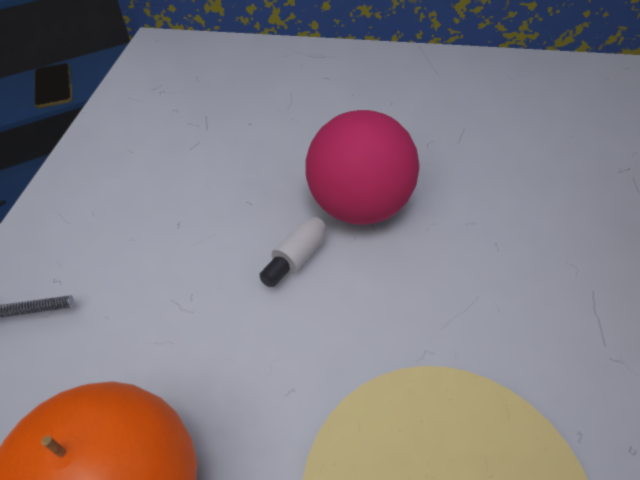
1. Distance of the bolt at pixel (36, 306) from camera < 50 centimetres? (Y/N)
Y
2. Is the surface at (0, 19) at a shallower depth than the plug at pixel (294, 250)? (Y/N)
N
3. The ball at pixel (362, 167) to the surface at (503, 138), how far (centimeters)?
Straight line: 13.1 centimetres.
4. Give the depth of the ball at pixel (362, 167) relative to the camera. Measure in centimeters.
23.0 centimetres.
